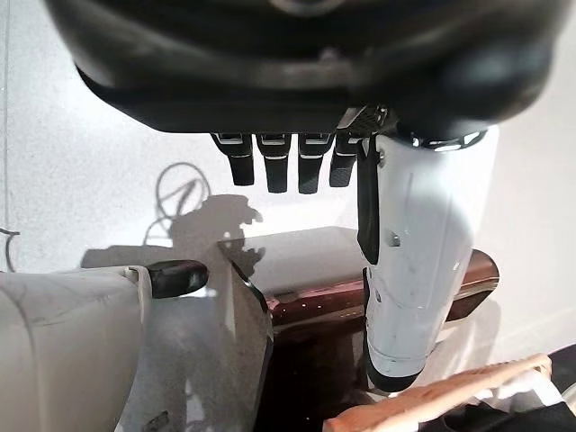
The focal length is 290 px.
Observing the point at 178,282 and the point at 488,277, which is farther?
the point at 178,282

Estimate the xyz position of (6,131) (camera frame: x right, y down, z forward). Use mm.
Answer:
(-488, -133, 481)

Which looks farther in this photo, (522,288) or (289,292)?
(522,288)

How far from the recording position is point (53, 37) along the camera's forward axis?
52.0 cm

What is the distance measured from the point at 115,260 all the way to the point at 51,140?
234 millimetres

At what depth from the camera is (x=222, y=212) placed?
1.894 feet

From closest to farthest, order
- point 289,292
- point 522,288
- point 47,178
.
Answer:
point 289,292, point 47,178, point 522,288

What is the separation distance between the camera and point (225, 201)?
0.581m

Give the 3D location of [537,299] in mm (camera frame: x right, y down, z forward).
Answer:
(673, 247, 813)

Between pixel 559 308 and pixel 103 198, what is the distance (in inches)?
46.63

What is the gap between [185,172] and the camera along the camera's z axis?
56.3 cm

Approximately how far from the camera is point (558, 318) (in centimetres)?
82.8

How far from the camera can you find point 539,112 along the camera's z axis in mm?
913

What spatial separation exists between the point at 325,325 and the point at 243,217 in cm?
38.3

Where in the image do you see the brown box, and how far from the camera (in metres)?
(314, 305), 0.237 metres

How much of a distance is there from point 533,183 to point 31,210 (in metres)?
1.212

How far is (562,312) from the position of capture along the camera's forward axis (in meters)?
0.834

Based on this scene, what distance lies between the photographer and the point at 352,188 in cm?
66.9
